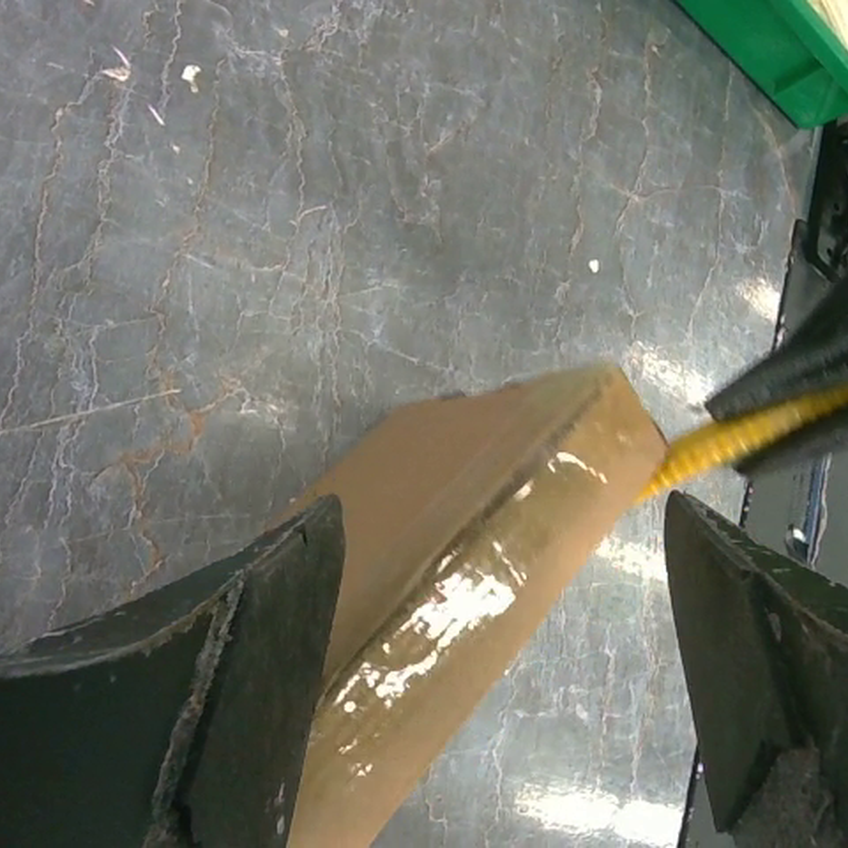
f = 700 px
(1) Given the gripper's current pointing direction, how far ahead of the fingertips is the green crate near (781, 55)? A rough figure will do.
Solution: Approximately 38 cm
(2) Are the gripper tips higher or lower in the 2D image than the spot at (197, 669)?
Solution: Higher
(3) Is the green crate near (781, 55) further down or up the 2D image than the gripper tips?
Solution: Up
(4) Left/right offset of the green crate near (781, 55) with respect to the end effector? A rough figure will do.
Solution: Right: 18 cm
